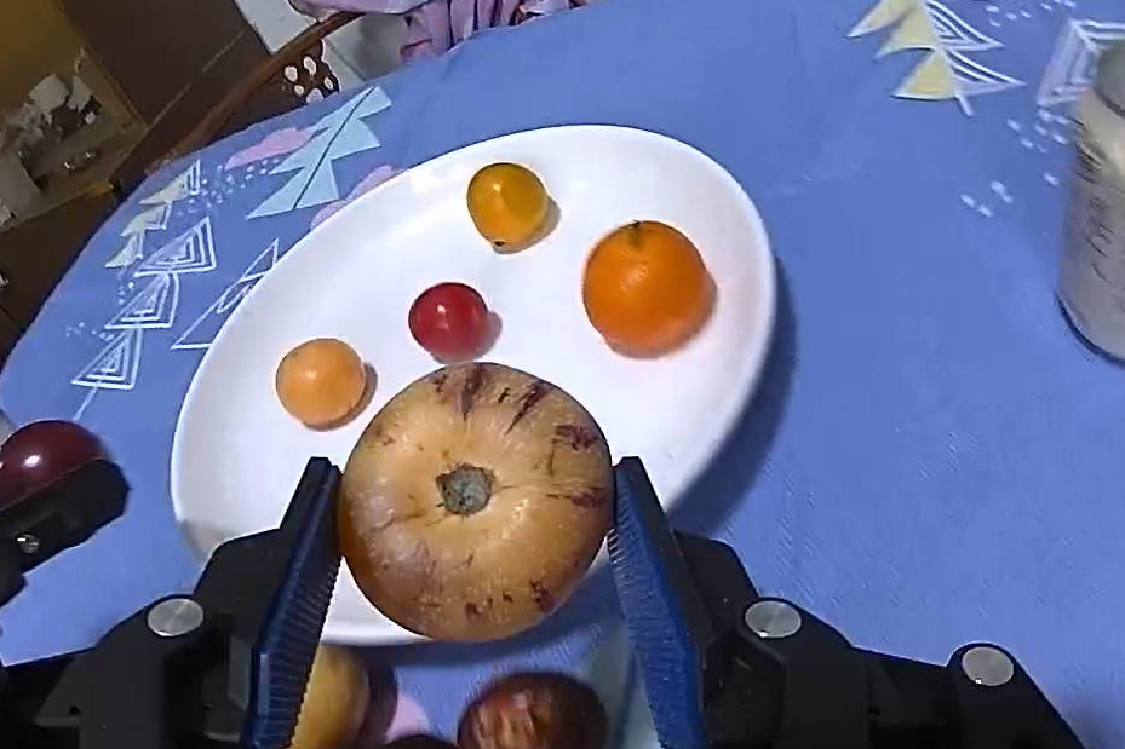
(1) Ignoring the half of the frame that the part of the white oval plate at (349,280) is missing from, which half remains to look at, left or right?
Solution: Left.
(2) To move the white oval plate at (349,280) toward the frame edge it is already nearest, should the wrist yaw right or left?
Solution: Right.
